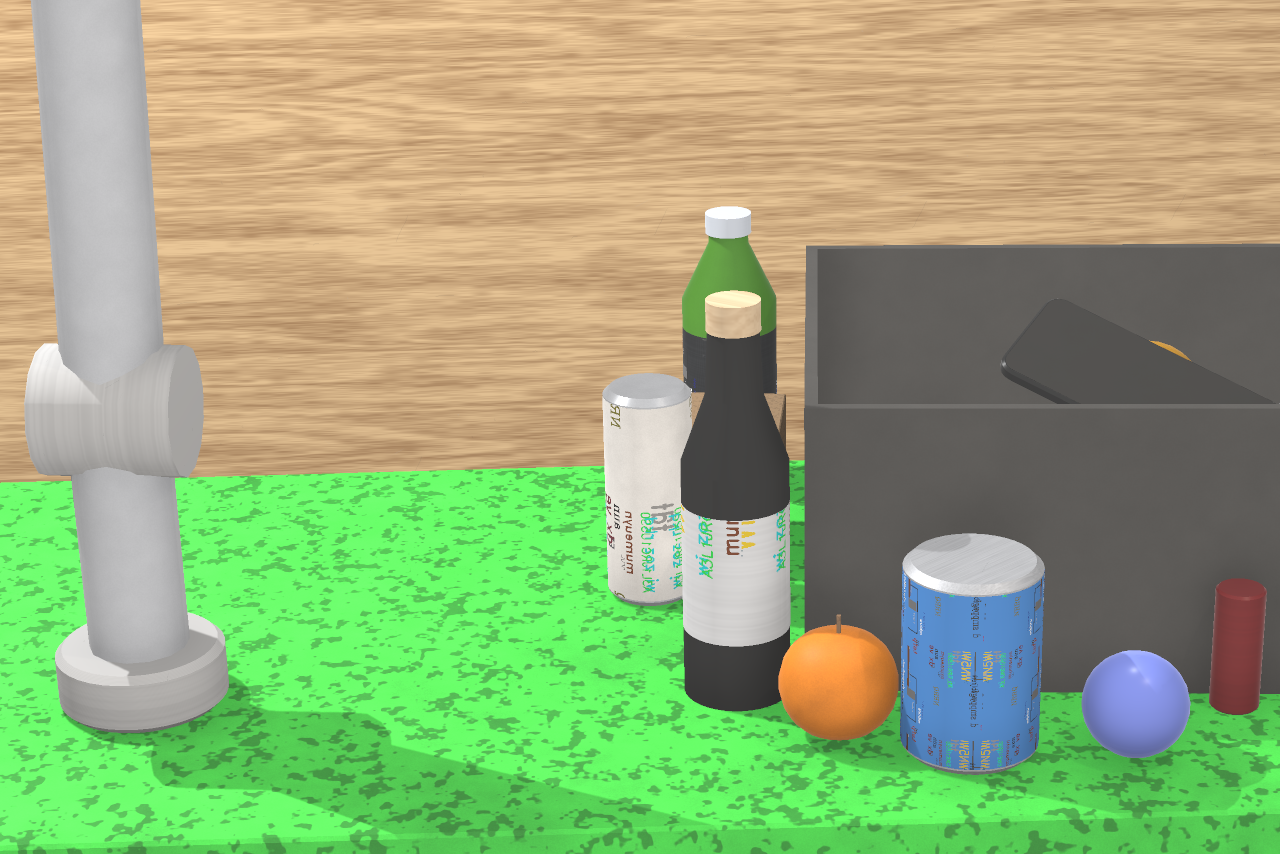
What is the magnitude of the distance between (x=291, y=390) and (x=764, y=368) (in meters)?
0.530

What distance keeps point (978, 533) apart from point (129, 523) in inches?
18.23

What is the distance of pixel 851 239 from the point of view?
204.7 centimetres

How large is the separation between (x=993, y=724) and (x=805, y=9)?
790 mm

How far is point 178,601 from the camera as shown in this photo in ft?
4.728

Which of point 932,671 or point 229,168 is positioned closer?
point 932,671

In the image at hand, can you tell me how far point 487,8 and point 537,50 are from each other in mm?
50

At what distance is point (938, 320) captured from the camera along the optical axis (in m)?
1.685

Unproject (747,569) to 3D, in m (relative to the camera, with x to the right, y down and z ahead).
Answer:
(0.058, 0.078, 1.409)

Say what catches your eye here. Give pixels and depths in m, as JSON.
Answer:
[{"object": "bottle", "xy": [735, 522], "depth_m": 1.399}, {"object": "can", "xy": [971, 653], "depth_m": 1.336}]

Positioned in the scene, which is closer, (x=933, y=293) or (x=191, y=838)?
(x=191, y=838)

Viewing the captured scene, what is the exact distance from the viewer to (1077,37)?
6.534ft

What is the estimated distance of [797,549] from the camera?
1.646 metres

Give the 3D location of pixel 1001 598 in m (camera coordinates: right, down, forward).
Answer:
(0.185, 0.088, 1.326)

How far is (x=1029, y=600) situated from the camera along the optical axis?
1336mm

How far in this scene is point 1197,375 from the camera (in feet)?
4.906

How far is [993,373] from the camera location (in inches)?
66.76

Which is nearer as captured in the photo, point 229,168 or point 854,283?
point 854,283
